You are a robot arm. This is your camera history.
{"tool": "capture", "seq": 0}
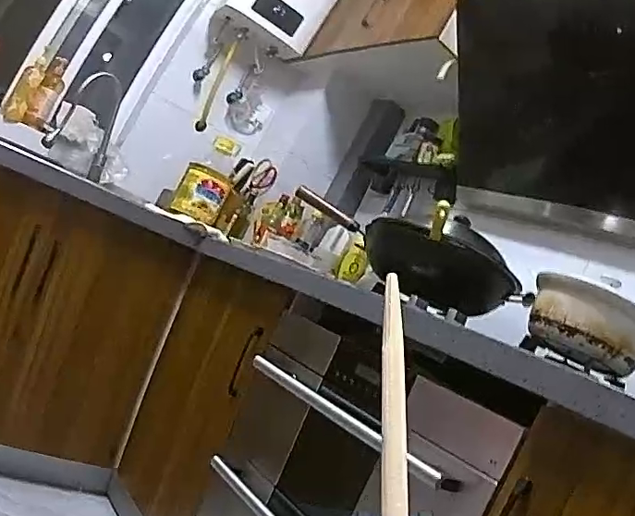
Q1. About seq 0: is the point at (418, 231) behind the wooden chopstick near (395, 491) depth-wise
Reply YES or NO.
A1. YES

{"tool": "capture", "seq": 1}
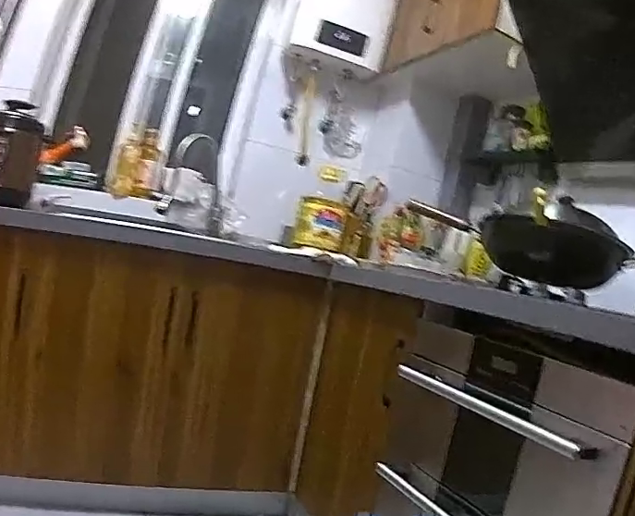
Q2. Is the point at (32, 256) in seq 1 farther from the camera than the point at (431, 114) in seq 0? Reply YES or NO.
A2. NO

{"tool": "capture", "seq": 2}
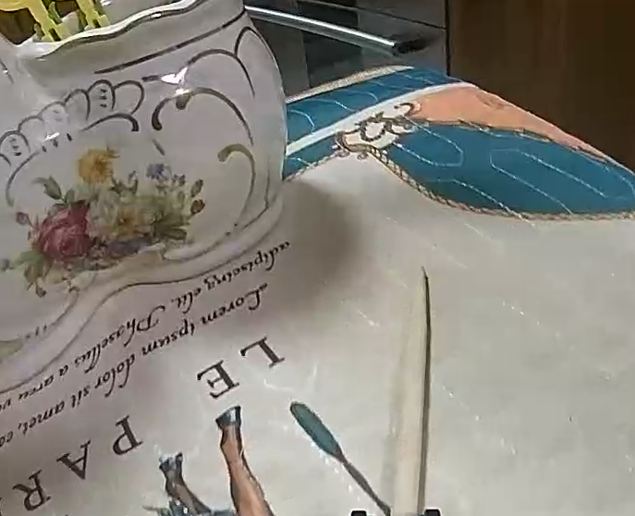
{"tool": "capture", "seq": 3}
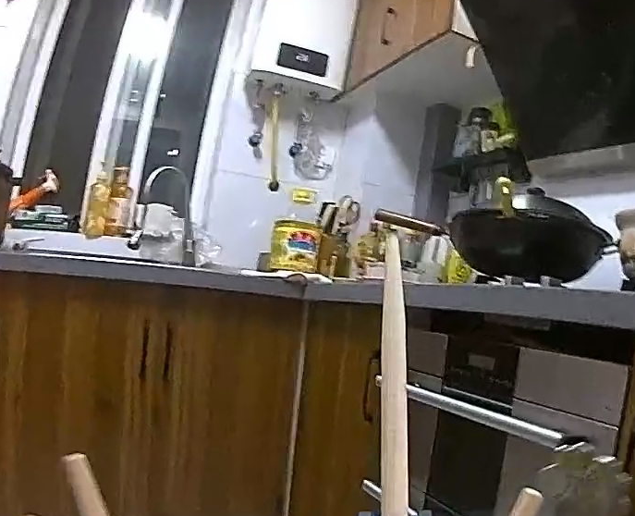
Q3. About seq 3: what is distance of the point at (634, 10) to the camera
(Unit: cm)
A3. 103cm

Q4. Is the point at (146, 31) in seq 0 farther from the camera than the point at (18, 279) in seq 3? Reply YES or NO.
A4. YES

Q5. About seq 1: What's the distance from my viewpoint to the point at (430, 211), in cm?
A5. 142cm

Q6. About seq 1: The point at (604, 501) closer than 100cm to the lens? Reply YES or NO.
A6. YES

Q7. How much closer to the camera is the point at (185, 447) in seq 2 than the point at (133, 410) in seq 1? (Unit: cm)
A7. 127cm

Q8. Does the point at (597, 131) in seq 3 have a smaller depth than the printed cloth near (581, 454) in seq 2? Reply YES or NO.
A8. NO

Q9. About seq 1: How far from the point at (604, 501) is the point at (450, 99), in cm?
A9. 170cm

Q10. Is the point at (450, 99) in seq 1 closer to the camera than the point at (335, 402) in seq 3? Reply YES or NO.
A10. NO

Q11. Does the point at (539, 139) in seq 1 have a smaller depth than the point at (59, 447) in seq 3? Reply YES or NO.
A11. NO

